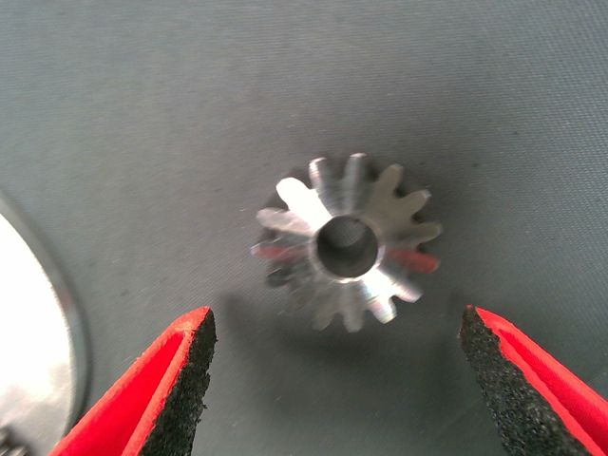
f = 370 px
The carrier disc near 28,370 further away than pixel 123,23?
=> Yes
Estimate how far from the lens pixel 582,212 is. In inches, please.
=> Around 4 in
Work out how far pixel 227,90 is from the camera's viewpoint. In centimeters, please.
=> Around 10 cm
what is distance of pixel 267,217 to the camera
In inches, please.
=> Around 3 in
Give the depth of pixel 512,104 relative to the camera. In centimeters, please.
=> Around 10 cm
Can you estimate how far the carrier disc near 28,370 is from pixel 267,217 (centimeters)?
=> Around 10 cm
